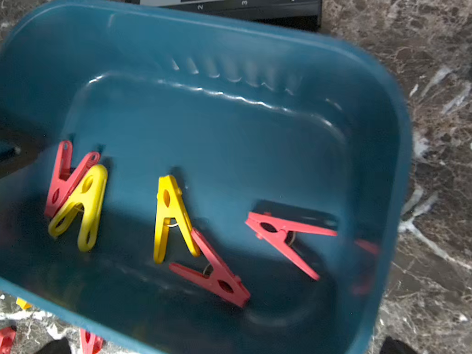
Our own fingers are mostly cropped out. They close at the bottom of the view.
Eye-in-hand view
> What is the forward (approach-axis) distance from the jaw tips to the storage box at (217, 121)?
16.0 centimetres
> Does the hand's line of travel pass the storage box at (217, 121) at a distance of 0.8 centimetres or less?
no
